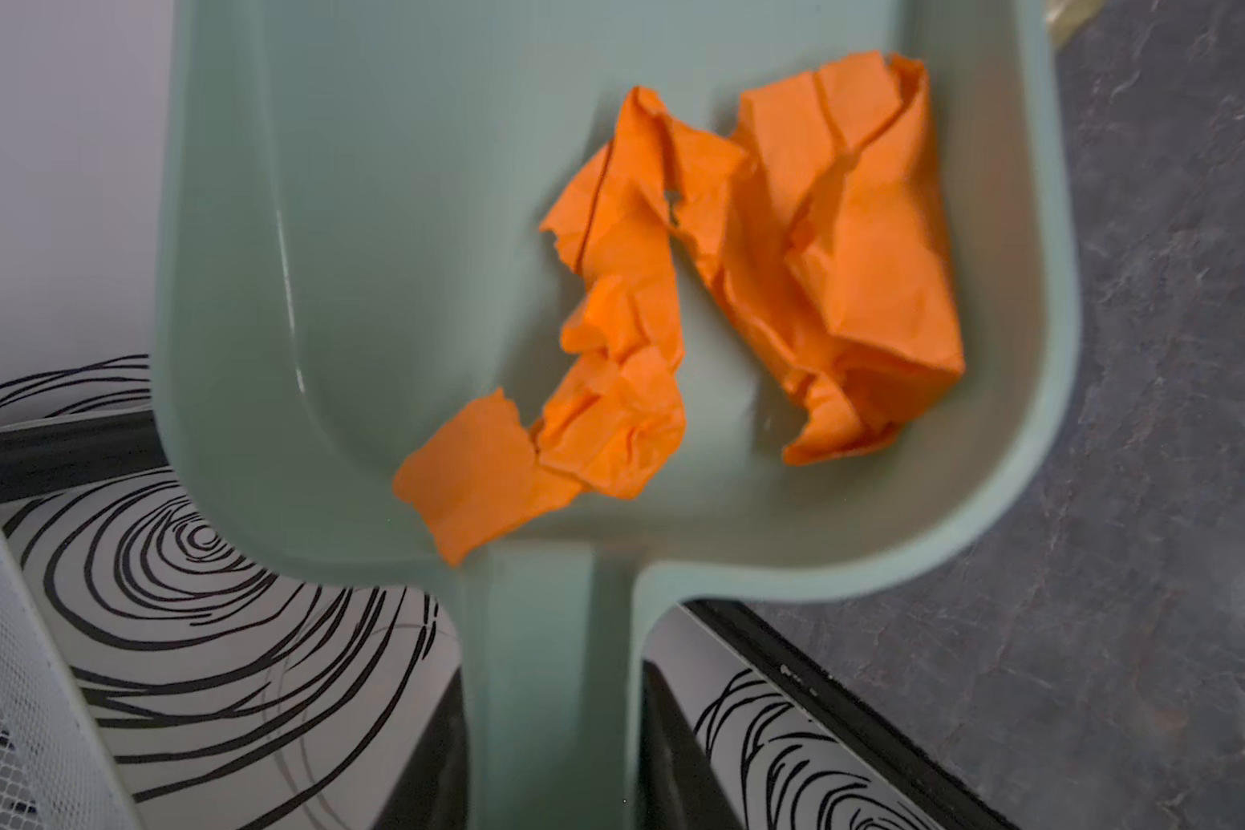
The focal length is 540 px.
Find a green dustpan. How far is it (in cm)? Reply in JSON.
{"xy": [417, 41], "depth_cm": 11.2}
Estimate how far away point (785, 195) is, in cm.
9.8
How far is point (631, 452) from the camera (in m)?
0.099
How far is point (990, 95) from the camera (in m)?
0.082
